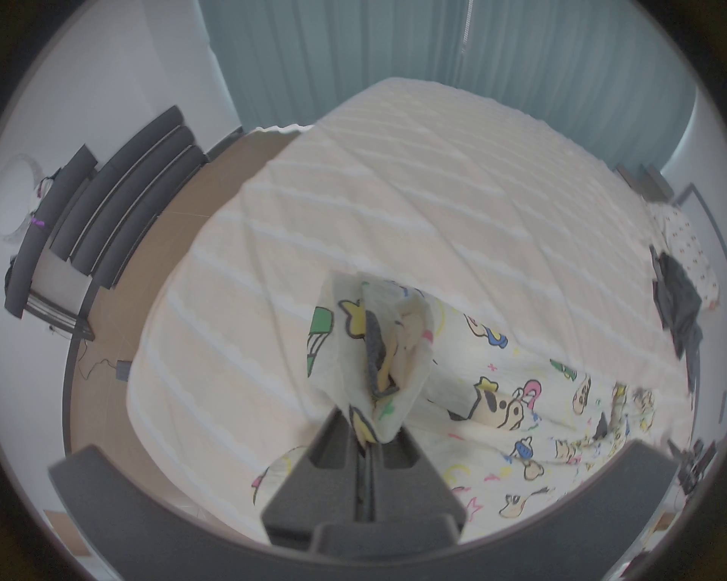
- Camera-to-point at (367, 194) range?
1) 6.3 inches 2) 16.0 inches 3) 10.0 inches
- 3
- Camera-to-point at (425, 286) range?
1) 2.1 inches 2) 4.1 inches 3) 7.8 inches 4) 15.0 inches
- 3
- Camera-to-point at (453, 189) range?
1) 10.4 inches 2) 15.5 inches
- 1
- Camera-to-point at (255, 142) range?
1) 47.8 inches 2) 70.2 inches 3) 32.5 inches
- 1
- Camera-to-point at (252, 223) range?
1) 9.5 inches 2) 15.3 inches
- 1
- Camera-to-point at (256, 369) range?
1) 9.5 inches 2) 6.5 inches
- 2
